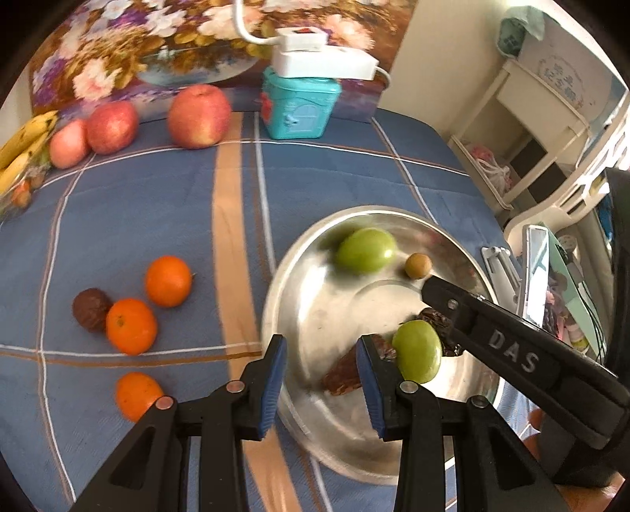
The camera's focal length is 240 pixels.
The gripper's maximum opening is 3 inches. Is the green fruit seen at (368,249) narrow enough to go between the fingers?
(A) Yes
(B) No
A
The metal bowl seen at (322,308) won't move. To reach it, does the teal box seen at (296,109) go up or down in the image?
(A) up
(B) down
B
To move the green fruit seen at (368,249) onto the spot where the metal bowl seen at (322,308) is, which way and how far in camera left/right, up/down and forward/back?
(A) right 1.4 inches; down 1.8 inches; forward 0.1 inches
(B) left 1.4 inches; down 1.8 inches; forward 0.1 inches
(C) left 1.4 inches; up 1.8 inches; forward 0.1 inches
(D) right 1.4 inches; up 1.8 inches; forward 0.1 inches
B
